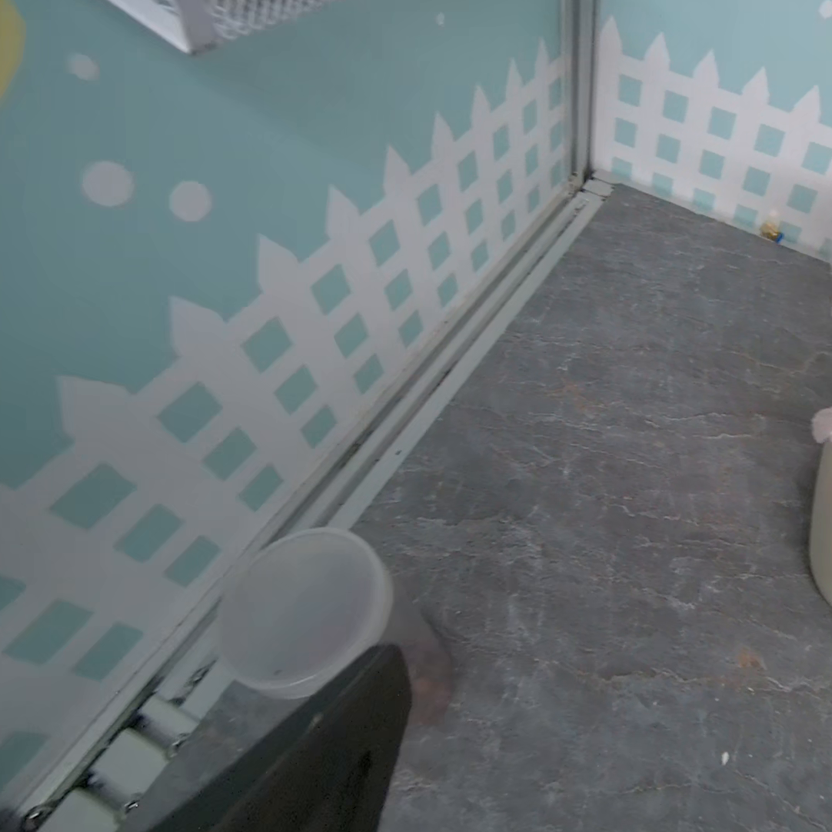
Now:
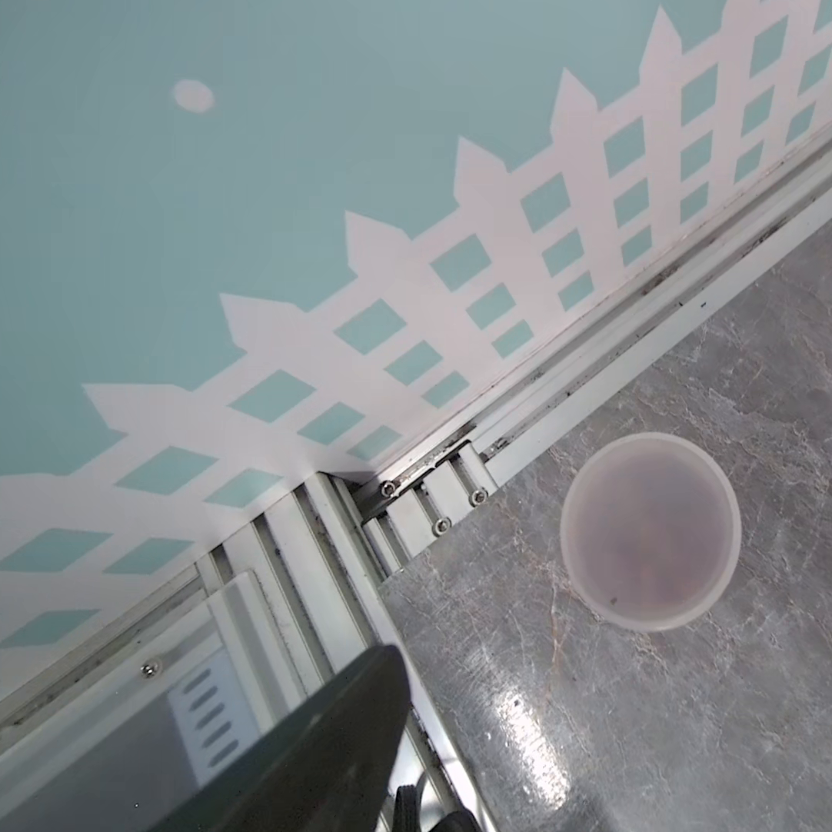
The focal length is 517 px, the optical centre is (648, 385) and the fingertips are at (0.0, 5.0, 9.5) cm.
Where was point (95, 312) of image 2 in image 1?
out of view
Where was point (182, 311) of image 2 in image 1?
out of view
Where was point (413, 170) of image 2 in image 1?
out of view
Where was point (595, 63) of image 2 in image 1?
[208, 285]
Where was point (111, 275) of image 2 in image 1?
out of view
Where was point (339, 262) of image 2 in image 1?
out of view
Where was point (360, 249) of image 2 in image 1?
out of view
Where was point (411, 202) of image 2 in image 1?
[8, 454]
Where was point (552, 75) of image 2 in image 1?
[158, 304]
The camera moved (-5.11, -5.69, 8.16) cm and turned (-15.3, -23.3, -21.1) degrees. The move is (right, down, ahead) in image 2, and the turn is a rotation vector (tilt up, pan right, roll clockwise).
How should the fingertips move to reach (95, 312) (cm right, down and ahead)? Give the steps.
Same point in image 1: out of view, so can't triangulate
Depth ≈ 19.4 cm
Right of the camera ≈ -20.9 cm
Down from the camera ≈ -2.6 cm
From the fingertips = (right, down, depth) - fingertips = (-20.9, -2.6, 19.4) - (0.0, 5.0, 9.5) = (-20.9, -7.6, 9.9) cm
Would closing now pinch that exact spot? no
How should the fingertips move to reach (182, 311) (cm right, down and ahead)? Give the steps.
Same point in image 1: out of view, so can't triangulate
Depth ≈ 21.4 cm
Right of the camera ≈ -19.4 cm
Down from the camera ≈ -2.9 cm
From the fingertips = (right, down, depth) - fingertips = (-19.4, -2.9, 21.4) - (0.0, 5.0, 9.5) = (-19.4, -7.9, 11.9) cm
Would closing now pinch that exact spot? no
